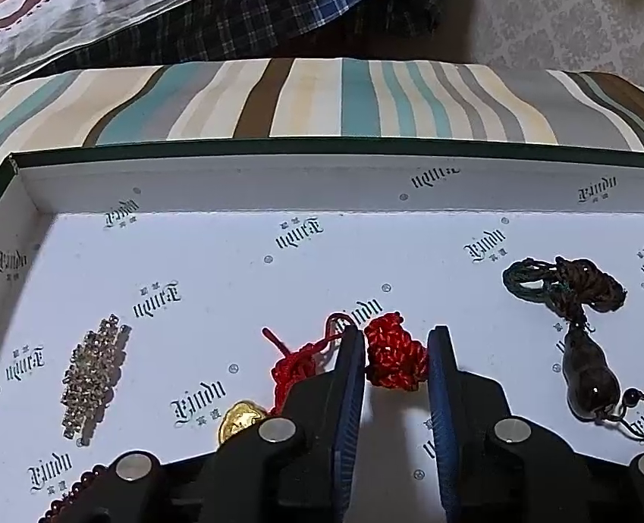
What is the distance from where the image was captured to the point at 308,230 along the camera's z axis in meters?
0.179

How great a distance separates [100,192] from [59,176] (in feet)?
0.066

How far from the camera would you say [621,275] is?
16.1cm

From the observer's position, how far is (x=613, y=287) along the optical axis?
15.3 centimetres

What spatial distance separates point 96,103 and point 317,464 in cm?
26.5

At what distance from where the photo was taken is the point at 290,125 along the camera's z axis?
0.697 feet

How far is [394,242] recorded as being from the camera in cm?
17.4

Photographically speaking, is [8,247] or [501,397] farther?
[8,247]

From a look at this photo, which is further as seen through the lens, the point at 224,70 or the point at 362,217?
the point at 224,70

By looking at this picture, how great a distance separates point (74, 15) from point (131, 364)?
1.374 ft

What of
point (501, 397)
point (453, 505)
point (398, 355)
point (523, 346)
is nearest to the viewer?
point (453, 505)

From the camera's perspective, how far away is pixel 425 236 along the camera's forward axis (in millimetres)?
175

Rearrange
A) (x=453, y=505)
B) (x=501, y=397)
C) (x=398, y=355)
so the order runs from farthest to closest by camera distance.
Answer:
(x=398, y=355) > (x=501, y=397) > (x=453, y=505)

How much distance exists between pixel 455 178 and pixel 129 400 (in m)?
0.141

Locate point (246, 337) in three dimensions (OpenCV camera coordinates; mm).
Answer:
(-25, 25, 153)

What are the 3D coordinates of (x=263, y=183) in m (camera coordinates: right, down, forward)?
(-0.022, -0.029, 0.174)

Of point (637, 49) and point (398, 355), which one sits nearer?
point (398, 355)

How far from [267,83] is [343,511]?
9.22 inches

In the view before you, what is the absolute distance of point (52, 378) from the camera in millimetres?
144

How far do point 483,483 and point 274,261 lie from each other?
11.8 cm

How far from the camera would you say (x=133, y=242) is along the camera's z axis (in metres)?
0.178

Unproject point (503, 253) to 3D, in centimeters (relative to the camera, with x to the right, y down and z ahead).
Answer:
(6.9, -0.3, 17.0)

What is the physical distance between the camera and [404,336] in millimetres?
127
